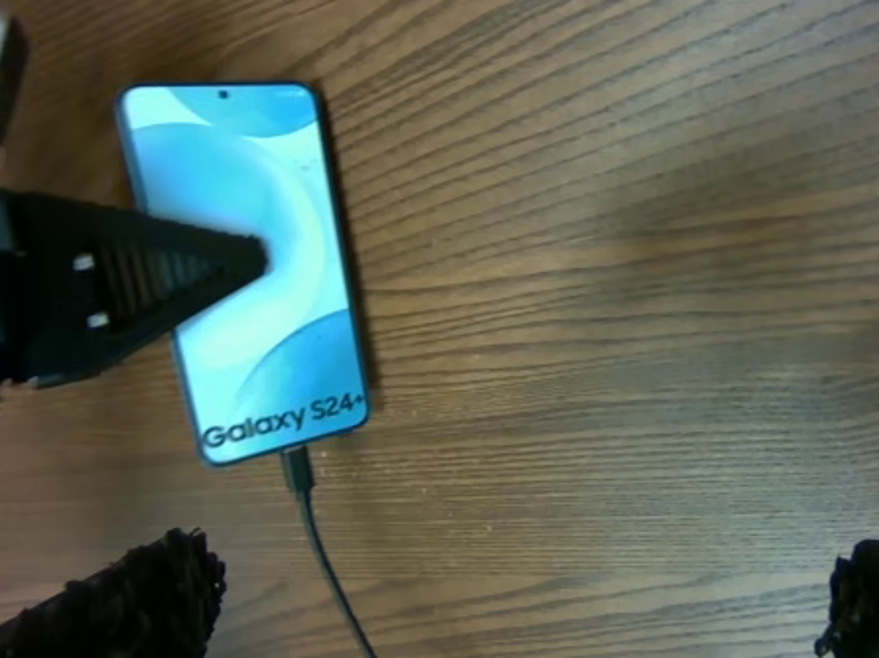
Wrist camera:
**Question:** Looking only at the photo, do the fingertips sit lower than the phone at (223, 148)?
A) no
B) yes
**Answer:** B

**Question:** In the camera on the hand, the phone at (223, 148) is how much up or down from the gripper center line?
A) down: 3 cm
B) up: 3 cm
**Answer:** B

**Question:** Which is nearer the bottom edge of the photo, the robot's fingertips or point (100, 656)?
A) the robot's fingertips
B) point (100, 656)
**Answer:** B

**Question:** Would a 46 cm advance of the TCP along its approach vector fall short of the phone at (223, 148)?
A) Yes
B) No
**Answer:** B

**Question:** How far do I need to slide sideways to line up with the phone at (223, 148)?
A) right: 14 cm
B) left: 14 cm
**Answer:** B

